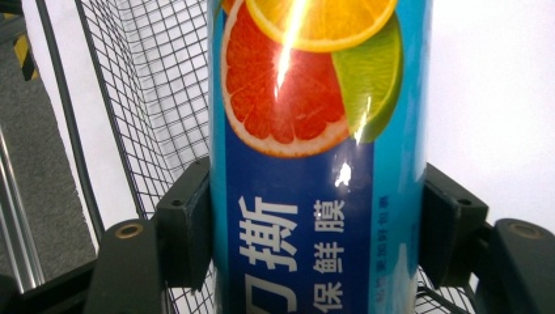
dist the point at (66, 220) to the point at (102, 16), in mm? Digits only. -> 960
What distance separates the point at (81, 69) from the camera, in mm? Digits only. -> 269
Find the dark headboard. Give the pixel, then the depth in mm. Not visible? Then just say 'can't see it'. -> can't see it
